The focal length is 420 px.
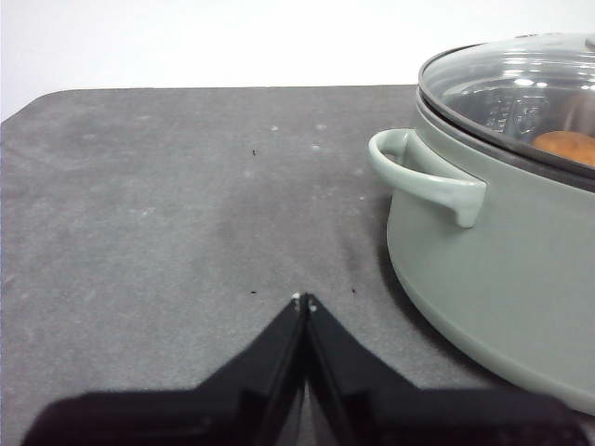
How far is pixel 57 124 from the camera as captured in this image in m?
0.571

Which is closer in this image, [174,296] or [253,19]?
[174,296]

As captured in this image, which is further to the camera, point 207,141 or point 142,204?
point 207,141

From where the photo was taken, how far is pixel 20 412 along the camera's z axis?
228mm

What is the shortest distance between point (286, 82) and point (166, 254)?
480 mm

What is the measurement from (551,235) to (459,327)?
77mm

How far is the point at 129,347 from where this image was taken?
0.867 ft

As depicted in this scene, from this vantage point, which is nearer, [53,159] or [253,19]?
[53,159]

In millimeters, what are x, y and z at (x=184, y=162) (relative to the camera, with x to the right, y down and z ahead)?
(-136, -70, 479)

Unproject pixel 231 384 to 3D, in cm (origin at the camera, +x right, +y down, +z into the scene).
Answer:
(-1.4, 3.0, 8.0)

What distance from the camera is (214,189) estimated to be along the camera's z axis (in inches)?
16.95

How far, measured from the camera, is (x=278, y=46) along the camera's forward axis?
0.697 metres

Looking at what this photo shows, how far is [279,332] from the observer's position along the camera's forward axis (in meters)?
0.103

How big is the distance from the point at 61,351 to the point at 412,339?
0.219 meters

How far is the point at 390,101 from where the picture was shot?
0.664m

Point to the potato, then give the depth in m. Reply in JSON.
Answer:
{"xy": [567, 145], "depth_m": 0.273}

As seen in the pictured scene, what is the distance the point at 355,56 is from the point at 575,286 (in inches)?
24.40

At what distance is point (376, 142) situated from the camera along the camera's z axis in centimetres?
22.9
